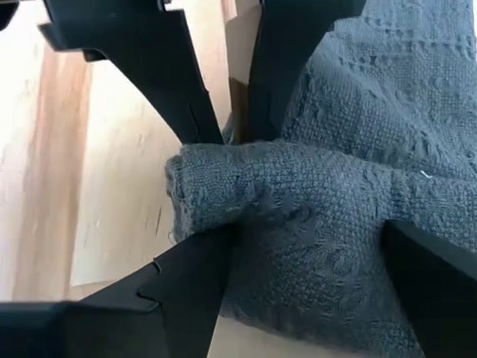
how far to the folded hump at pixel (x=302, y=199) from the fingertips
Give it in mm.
22 millimeters
